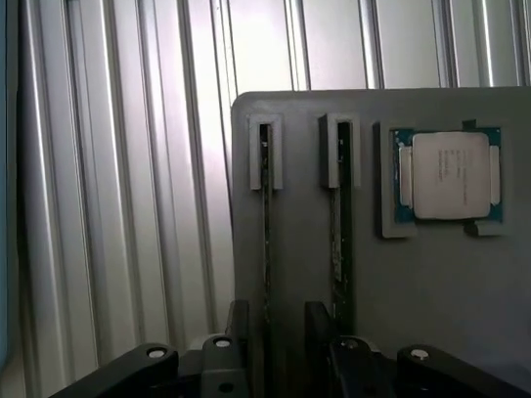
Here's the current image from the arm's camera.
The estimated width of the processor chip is 3.9 cm.
